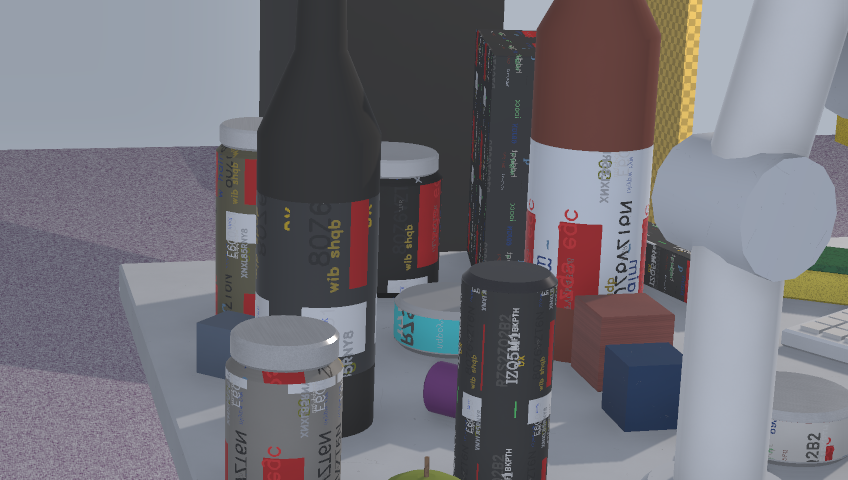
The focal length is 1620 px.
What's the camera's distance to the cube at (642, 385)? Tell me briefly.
About 1.026 meters from the camera.
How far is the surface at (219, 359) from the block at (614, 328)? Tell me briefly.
Around 0.269 meters.
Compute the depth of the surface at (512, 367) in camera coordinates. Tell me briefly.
Roughly 0.877 meters from the viewpoint.
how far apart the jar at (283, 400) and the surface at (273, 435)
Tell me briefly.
About 0.021 meters apart.
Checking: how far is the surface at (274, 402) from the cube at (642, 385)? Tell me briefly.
Around 0.269 meters, point to point.
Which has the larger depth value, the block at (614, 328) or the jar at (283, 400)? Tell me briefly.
The block is the more distant one.
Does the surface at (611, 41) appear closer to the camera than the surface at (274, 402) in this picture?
no
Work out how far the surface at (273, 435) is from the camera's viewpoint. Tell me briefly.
0.874 meters or so.
